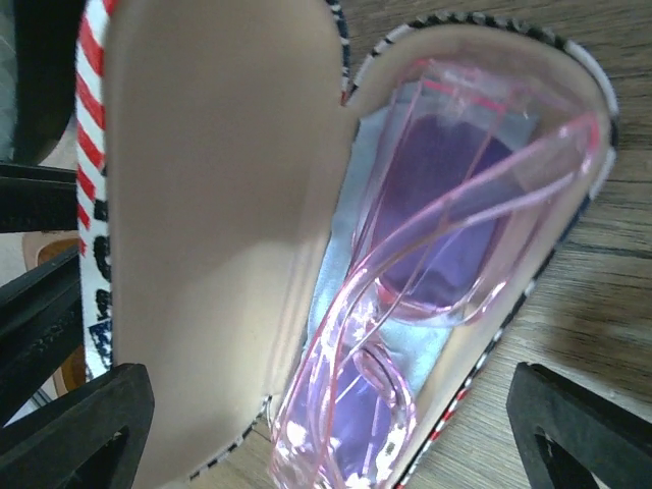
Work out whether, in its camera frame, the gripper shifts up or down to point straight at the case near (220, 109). Up
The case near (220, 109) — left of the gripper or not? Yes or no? Yes
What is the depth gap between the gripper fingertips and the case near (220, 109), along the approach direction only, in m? 0.021 metres
